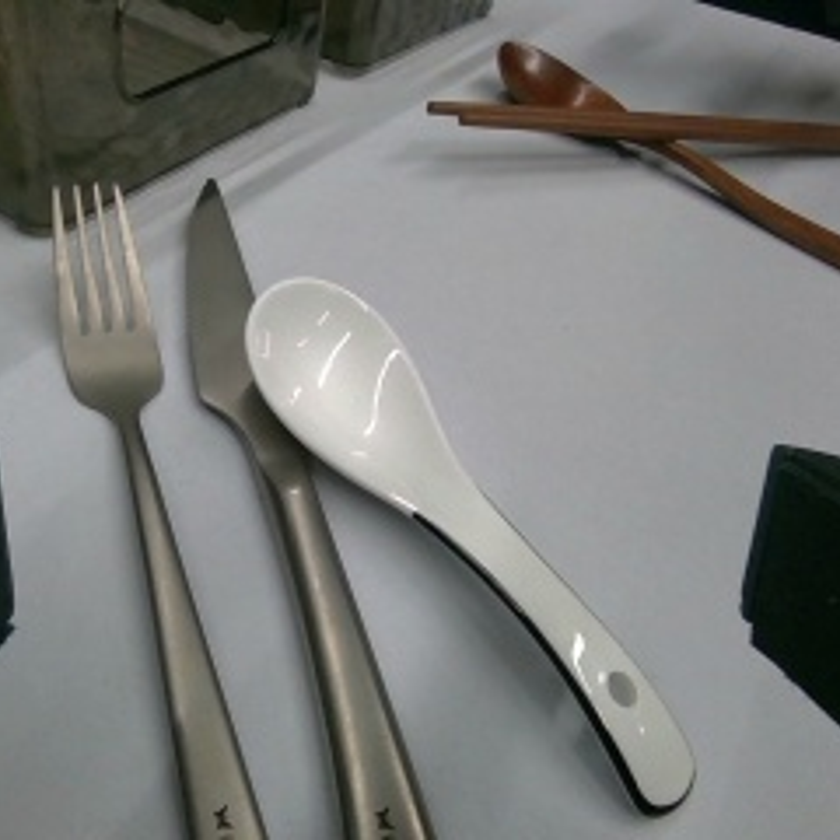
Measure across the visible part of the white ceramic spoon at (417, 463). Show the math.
Real span ≈ 13.1 cm
Edges: (262, 296), (690, 759)
Apparent span = √((690 - 262)² + (759 - 296)²) = 631 px
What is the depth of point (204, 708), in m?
0.134
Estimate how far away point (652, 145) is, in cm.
30.8
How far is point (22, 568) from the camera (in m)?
0.153
